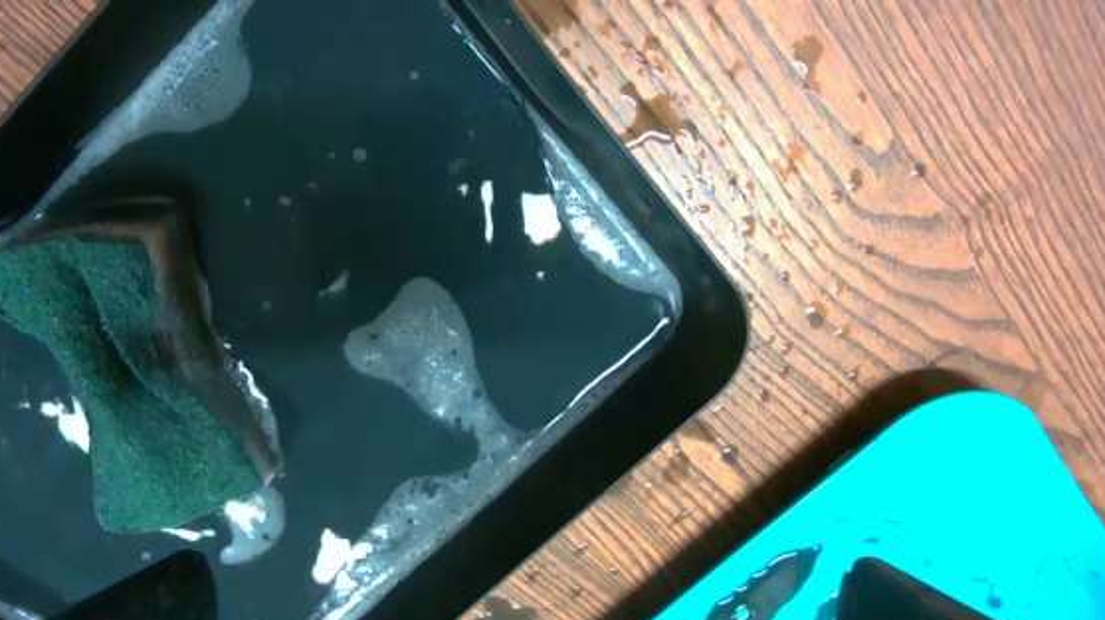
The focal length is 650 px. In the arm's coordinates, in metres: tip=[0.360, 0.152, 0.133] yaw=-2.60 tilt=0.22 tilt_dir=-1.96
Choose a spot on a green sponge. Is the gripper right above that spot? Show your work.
Green sponge: at (125, 387)
Spot straight below the gripper: (456, 332)
Offset right in the picture: about -0.095 m
Offset up in the picture: about -0.003 m
Picture right, in the arm's axes = (cos(yaw), sin(yaw)) = (cos(-2.60), sin(-2.60)) = (-0.857, -0.516)
Picture up, in the arm's axes = (-sin(yaw), cos(yaw)) = (0.516, -0.857)
Move = offset right * picture right + offset up * picture up = -0.095 * (-0.857, -0.516) + (-0.003) * (0.516, -0.857) = (0.080, 0.052) m
Goal = tip + move = (0.360, 0.152) + (0.080, 0.052) = (0.440, 0.204) m
Length of the move = sqrt(0.080^2 + 0.052^2) = 0.095 m
Lined up (within 0.02 m)? 0.095 >= 0.02, so no
